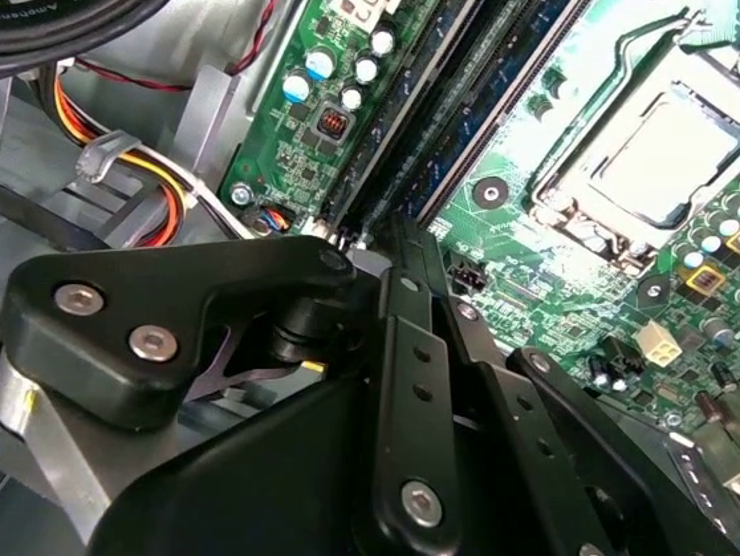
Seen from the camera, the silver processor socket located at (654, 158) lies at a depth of 0.164 meters.
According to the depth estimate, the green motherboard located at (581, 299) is 0.199 meters from the camera.
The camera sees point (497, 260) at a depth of 0.192 meters.
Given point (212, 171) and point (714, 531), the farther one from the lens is point (212, 171).
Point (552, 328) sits 0.207 meters from the camera.
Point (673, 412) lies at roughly 0.228 meters from the camera.
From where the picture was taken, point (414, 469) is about 0.067 meters away.
